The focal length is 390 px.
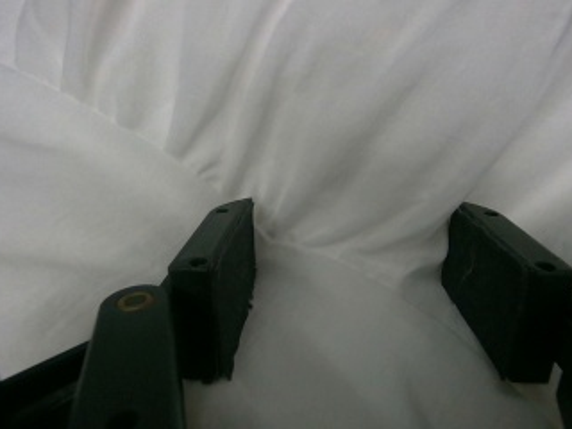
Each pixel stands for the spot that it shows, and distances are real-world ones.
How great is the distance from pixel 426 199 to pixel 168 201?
0.285 feet

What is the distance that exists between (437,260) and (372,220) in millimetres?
21

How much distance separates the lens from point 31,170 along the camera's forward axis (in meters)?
0.16

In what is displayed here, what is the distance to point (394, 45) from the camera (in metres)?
0.10

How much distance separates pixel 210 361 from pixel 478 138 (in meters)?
0.08

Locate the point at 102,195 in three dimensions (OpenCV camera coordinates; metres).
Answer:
(-0.066, -0.007, 0.146)

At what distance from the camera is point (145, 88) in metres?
0.16

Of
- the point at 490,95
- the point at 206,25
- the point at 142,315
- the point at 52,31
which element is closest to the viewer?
the point at 142,315

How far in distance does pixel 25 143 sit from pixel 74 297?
8.3 centimetres

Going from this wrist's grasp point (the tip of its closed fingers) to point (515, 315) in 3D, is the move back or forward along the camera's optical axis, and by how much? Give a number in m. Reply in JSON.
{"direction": "back", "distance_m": 0.041}

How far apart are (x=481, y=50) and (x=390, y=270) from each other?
6.2 cm

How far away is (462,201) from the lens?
3.96 inches

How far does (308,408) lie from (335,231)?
0.05 m

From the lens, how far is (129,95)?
0.531 ft

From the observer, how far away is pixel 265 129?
120mm

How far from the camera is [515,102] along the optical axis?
0.09 metres

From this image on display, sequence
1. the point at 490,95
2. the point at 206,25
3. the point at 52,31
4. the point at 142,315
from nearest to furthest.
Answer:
the point at 142,315
the point at 490,95
the point at 206,25
the point at 52,31

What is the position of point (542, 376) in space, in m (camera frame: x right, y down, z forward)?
(0.050, 0.031, 0.071)

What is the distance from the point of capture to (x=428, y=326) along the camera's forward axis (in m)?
0.10

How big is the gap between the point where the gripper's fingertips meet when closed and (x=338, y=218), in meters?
0.007

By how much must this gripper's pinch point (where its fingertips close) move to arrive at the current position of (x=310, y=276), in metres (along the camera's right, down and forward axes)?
(-0.009, 0.012, 0.004)

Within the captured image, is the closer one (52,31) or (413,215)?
(413,215)

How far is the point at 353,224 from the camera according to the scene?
4.52 inches

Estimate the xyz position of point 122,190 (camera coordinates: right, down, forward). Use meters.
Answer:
(-0.059, -0.009, 0.146)

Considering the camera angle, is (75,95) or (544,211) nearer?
(544,211)

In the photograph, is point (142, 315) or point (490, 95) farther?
point (490, 95)

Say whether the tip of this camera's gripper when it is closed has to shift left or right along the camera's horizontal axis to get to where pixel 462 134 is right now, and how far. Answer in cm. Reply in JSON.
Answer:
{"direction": "right", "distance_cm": 2.7}
